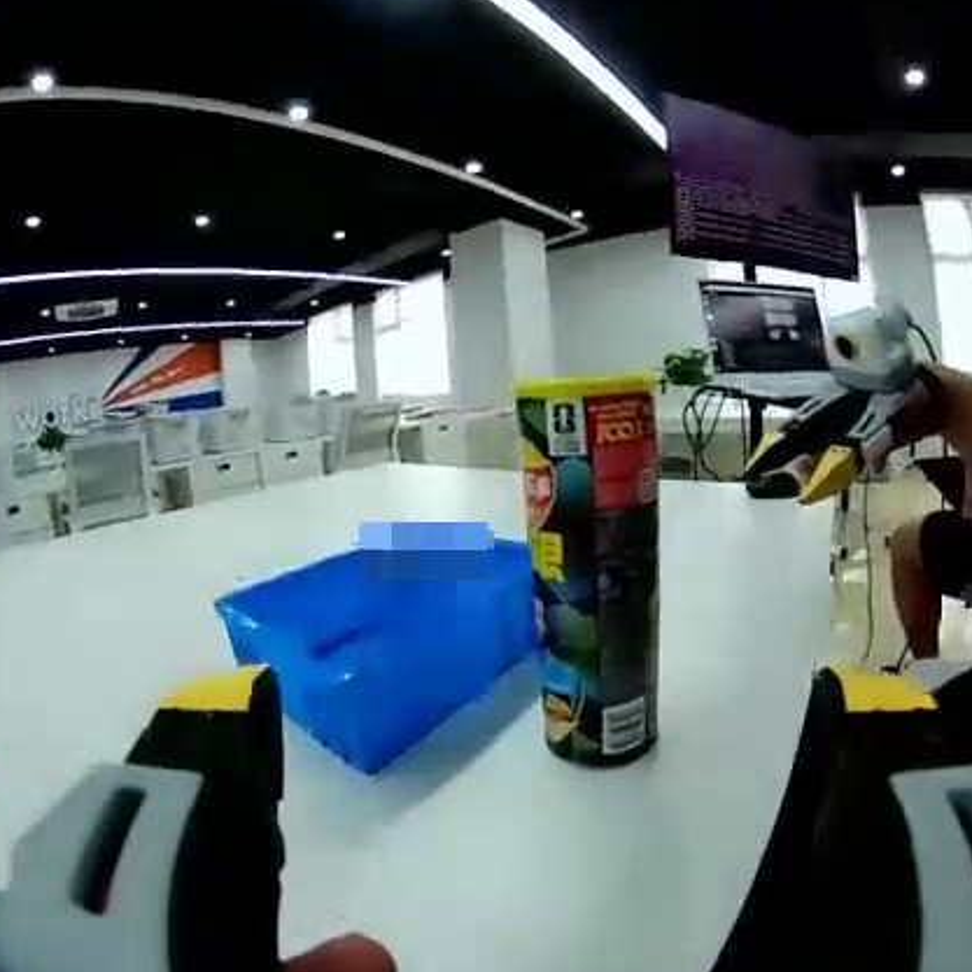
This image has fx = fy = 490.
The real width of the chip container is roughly 5.8 cm.
